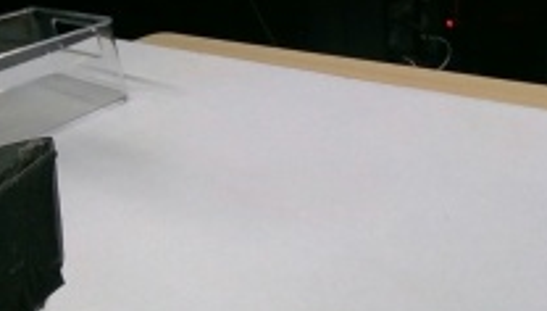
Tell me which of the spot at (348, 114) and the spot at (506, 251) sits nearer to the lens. It's the spot at (506, 251).
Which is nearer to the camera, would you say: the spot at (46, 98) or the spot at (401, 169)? The spot at (401, 169), by the look of it.
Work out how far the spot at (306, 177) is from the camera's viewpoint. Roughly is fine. 38 centimeters from the camera.
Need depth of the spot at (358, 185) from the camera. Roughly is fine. That's 36 centimeters.
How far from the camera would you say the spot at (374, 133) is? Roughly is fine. Estimated at 42 centimeters.
